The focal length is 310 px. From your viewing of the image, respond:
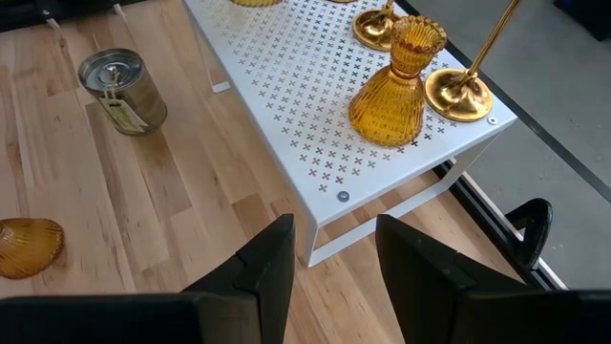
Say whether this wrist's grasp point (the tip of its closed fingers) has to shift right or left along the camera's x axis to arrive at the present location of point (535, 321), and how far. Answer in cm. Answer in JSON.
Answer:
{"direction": "right", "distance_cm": 2.0}

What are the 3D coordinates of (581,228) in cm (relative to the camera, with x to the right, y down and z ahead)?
(117.2, 24.2, 134.2)

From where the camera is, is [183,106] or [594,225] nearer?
[183,106]

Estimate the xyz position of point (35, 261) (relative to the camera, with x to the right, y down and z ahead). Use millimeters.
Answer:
(-305, 97, 338)

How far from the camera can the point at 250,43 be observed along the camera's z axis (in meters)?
0.327

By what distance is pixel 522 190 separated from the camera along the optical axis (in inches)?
55.78

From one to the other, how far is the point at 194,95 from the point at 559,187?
1.652 metres

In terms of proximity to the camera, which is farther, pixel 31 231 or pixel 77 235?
pixel 77 235

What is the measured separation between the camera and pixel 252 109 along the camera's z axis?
0.935 ft

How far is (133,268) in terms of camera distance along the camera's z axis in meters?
0.355

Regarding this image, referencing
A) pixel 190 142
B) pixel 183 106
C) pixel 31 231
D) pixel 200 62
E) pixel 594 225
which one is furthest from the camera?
pixel 594 225

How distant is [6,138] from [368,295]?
52.8 cm

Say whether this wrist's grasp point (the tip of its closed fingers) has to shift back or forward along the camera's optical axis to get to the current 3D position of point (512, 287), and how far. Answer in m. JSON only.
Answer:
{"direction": "back", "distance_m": 0.050}

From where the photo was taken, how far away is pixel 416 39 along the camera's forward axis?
0.211 metres

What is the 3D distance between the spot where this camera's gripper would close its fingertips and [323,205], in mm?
134

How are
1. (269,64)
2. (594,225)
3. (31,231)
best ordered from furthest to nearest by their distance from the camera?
(594,225) > (31,231) > (269,64)

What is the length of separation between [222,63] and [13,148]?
1.126 ft

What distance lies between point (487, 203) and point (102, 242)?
48.7 cm

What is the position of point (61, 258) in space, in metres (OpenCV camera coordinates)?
(-0.290, 0.098, 0.355)

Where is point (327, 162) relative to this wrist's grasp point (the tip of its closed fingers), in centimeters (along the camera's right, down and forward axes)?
(0.2, -2.7, 15.3)

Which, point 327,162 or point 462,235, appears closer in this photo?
point 327,162

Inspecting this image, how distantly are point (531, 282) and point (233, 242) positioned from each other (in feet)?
1.192

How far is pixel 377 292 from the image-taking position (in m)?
0.362

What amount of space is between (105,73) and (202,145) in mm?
144

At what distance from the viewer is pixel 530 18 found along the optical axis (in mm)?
2103

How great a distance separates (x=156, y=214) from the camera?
388mm

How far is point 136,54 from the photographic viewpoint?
1.280 ft
